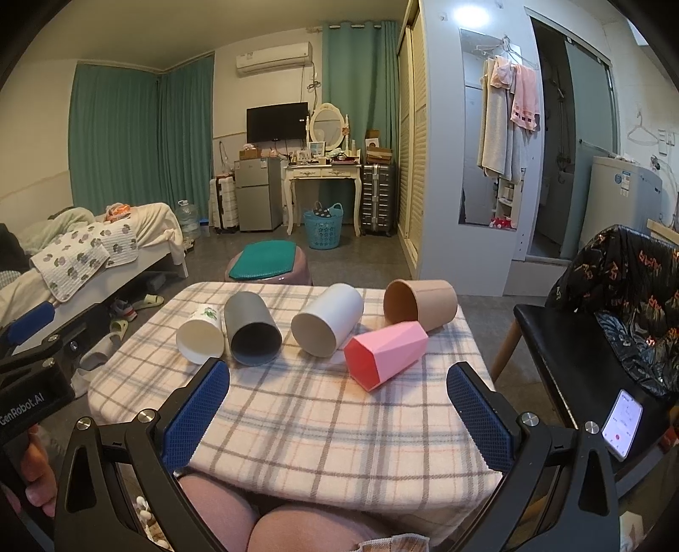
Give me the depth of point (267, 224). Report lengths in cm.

271.1 centimetres

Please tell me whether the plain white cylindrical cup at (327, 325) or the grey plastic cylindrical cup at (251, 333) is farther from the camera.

The grey plastic cylindrical cup

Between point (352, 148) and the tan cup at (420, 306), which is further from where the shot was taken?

Point (352, 148)

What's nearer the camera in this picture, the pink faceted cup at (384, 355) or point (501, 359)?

The pink faceted cup at (384, 355)

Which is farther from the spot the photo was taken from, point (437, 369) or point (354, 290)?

Point (354, 290)

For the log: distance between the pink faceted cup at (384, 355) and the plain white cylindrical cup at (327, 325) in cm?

8.2 centimetres

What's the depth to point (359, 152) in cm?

242.2 centimetres

